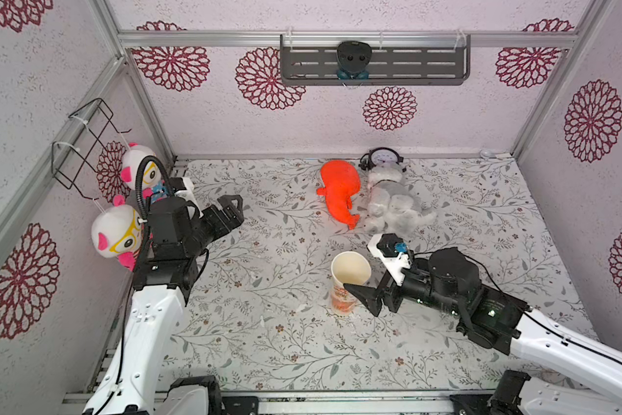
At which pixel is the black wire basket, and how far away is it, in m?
(77, 157), 0.769 m
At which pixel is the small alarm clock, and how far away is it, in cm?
(376, 155), 121.6 cm
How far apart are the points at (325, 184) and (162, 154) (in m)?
0.579
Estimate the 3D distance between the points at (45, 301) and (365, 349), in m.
0.679
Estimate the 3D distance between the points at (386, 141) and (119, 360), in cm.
98.8
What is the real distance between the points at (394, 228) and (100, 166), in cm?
77.3
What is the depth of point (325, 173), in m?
1.101
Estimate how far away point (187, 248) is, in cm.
63.5
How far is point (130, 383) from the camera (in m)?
0.425
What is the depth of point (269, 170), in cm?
120.3
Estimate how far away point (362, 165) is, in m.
1.208
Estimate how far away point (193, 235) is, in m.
0.665
